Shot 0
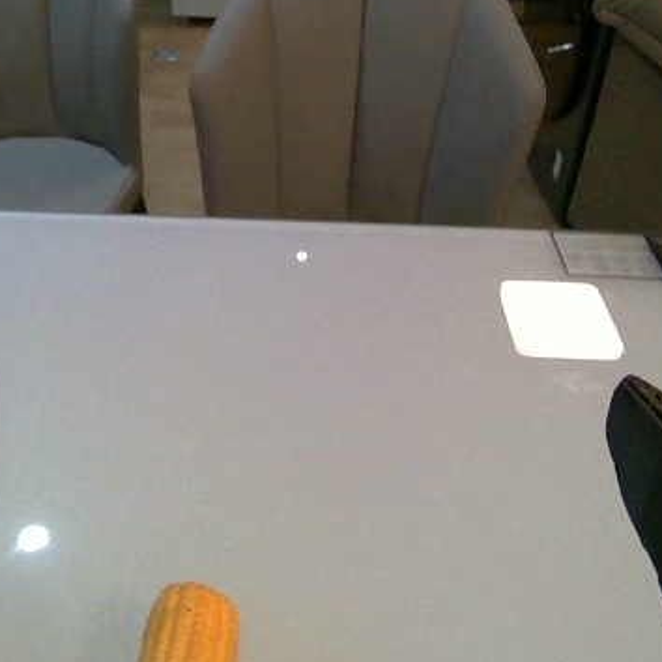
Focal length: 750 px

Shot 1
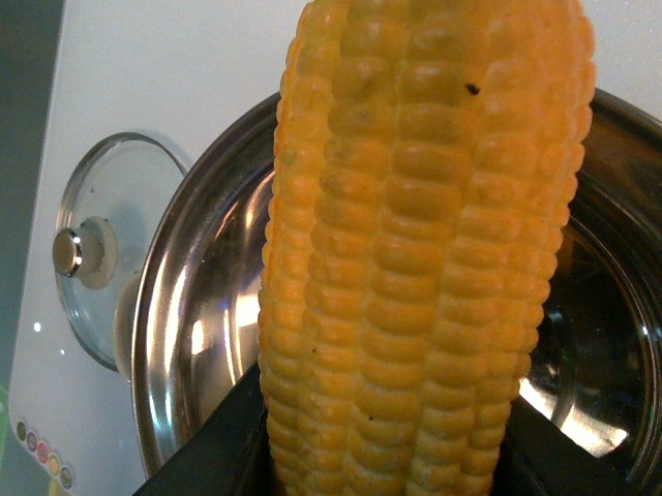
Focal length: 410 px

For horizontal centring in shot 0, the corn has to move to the right.
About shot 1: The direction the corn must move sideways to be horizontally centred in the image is left.
